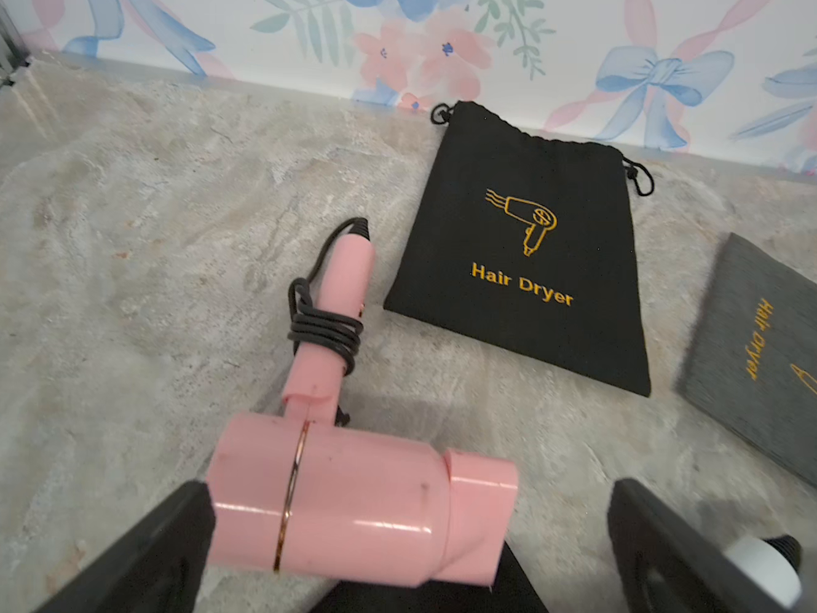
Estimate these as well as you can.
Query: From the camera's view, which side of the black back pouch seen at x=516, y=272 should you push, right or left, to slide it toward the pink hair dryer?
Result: Right.
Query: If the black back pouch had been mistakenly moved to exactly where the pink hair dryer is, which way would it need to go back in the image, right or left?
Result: Right.
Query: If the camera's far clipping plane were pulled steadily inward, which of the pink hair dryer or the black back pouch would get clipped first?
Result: The black back pouch.
